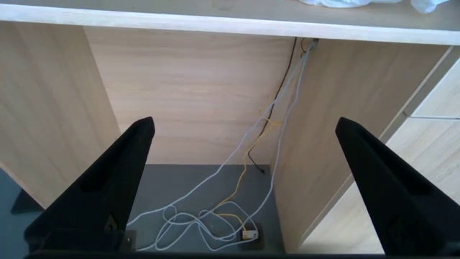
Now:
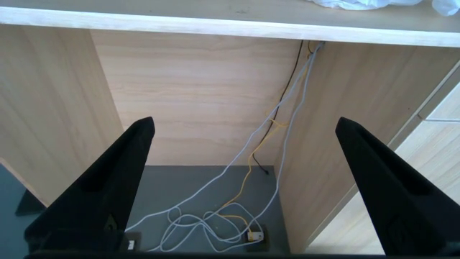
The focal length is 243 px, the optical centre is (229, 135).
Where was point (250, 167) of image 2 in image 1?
[245, 166]
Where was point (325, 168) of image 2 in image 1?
[317, 166]
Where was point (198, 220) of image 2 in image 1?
[193, 218]
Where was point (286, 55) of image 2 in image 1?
[280, 54]
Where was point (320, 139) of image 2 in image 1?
[313, 137]
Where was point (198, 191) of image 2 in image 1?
[193, 190]
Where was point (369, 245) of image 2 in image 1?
[363, 243]
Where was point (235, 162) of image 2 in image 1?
[229, 161]
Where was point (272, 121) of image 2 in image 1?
[267, 120]
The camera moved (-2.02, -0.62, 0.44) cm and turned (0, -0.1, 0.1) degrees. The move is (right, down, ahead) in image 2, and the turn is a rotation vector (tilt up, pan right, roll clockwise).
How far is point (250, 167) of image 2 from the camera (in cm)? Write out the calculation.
In image 1: (245, 166)
Lens distortion: small
Corrected for the turn = (245, 166) rotated by (0, 0.1, -0.1) degrees = (245, 166)
Shift in x = 245 - 250 = -5 px, too small to triangulate
Depth: about 125.0 cm
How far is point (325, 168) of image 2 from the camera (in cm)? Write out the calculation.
In image 1: (317, 166)
Lens distortion: small
Corrected for the turn = (317, 166) rotated by (0, 0.1, -0.1) degrees = (318, 166)
Shift in x = 318 - 325 = -7 px, too small to triangulate
Depth: about 73.9 cm
